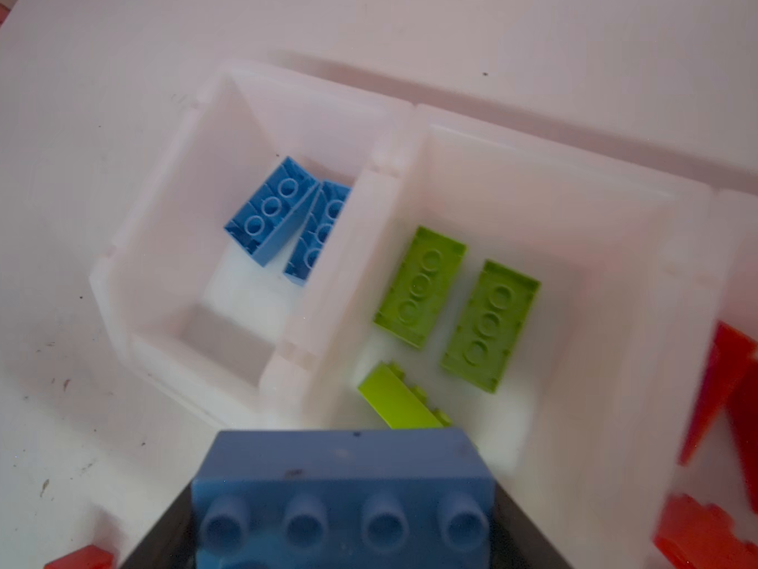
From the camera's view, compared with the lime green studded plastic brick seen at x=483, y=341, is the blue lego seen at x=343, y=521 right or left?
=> Left.
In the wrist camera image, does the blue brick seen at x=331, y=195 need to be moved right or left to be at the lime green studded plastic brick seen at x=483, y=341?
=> Right.
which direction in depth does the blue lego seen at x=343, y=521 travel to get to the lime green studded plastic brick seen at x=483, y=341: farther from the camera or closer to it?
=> Farther.
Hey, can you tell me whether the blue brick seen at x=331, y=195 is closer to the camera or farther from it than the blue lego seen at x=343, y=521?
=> Farther.
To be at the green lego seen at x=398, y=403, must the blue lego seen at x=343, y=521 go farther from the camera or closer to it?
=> Farther.
